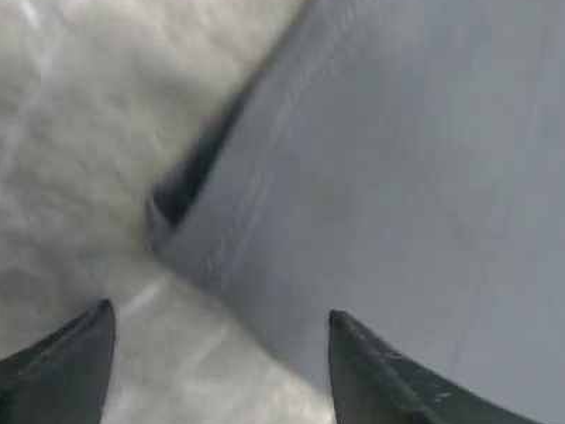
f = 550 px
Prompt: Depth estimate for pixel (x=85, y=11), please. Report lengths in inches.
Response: 4.7 in

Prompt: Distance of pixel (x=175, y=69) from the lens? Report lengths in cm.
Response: 13.4 cm

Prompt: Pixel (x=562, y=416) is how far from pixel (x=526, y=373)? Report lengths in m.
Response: 0.070 m

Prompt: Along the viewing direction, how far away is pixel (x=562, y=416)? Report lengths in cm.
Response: 32.3 cm

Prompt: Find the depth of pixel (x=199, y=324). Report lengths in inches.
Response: 6.5 in

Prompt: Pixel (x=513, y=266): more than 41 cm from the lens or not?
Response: no

